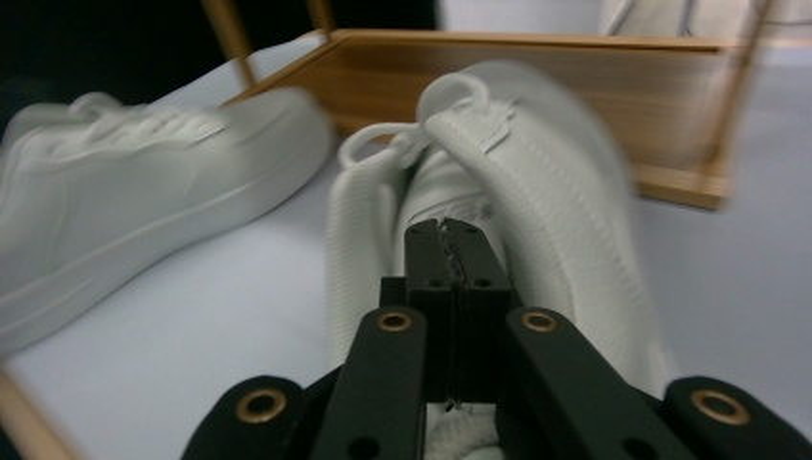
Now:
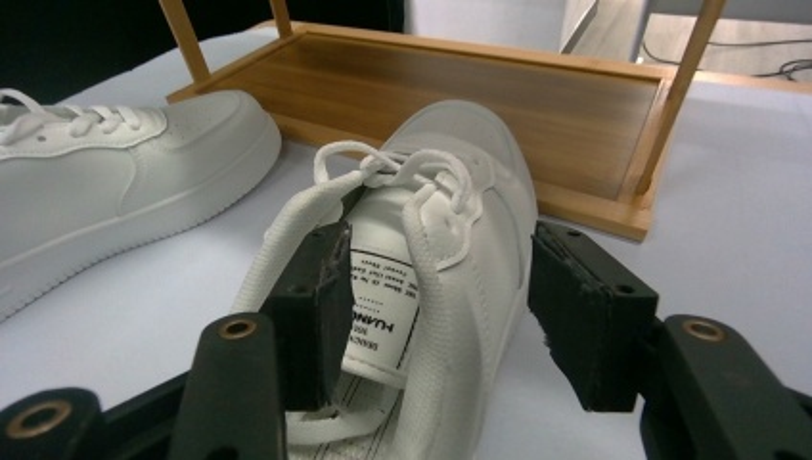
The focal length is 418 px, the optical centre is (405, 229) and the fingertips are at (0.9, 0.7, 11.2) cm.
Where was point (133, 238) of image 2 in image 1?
[198, 231]
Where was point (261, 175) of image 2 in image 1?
[315, 168]
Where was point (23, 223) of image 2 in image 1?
[101, 218]
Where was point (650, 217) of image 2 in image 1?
[725, 184]
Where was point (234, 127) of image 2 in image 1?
[288, 122]
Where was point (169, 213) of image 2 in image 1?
[231, 206]
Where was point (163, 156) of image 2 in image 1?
[224, 150]
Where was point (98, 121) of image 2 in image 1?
[164, 122]
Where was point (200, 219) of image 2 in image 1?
[260, 211]
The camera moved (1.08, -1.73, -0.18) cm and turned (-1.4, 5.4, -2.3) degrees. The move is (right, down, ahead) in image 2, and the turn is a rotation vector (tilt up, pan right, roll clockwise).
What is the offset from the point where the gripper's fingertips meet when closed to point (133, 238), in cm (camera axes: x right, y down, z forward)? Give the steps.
In image 1: (198, 231)
Lens distortion: small
With the camera's turn undone = (198, 231) rotated by (1.4, -5.4, 2.3) degrees = (147, 211)
Disparity in y = 211 - 238 = -27 px
Pixels from centre = 211 - 229 = -18 px
Depth = (focal length * move down - pixels from centre * move ahead) / disparity = (418 * (-1.73) - (-18) * (-0.18)) / (-27) = (-723.14 - 3.24) / (-27) = -726.38 / (-27) = 26.9 cm
Right of the camera: about -17.7 cm
Down from the camera: about 0.6 cm
Offset = (right, down, depth) - fingertips = (-17.7, 0.6, 26.9) - (0.9, 0.7, 11.2) = (-18.6, -0.1, 15.7) cm
Between the fingers? no
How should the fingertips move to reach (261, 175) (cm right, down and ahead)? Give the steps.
In image 1: (315, 168)
Lens distortion: small
With the camera's turn undone = (315, 168) rotated by (1.4, -5.4, 2.3) degrees = (275, 151)
Disparity in y = 151 - 175 = -24 px
Pixels from centre = 151 - 229 = -78 px
Depth = (focal length * move down - pixels from centre * move ahead) / disparity = (418 * (-1.73) - (-78) * (-0.18)) / (-24) = (-723.14 - 14.04) / (-24) = -737.18 / (-24) = 30.7 cm
Right of the camera = (x - centre x) * depth / focal length = (261 - 405) * 30.7 / 418 = -10.6 cm
Down from the camera = (y - centre y) * depth / focal length = (175 - 229) * 30.7 / 418 = -4.0 cm
Offset = (right, down, depth) - fingertips = (-10.6, -4.0, 30.7) - (0.9, 0.7, 11.2) = (-11.5, -4.7, 19.5) cm
Between the fingers? no
